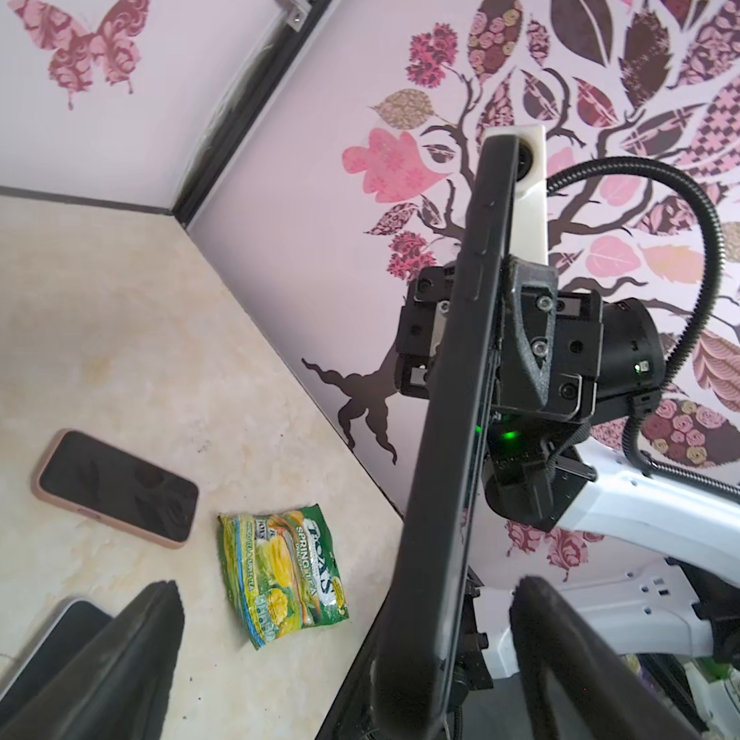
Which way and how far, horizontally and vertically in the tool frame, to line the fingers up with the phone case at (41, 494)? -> Left by 0.262 m; down by 0.193 m.
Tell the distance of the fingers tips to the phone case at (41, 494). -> 0.405 m.
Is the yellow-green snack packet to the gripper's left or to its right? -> Left.
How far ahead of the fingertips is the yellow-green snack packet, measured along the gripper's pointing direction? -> 0.266 m.
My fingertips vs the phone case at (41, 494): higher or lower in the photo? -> Lower.
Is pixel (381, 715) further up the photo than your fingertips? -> No.
